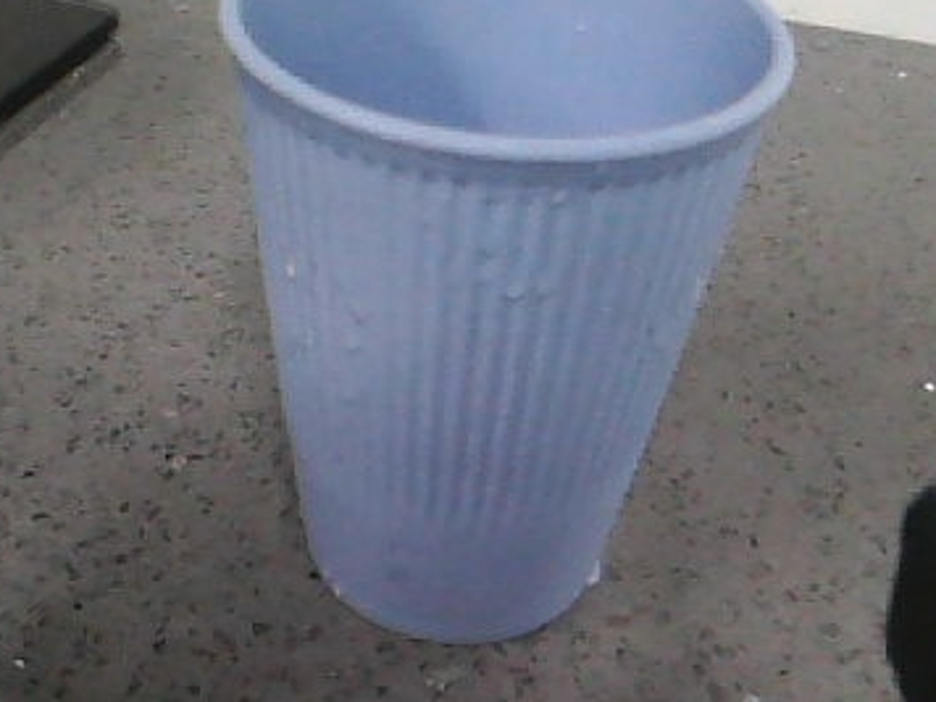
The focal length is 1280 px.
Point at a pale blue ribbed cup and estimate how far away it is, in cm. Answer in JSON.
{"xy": [508, 109], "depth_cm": 22.2}
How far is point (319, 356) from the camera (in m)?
0.188
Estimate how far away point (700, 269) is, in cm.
18.1
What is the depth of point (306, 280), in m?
0.181
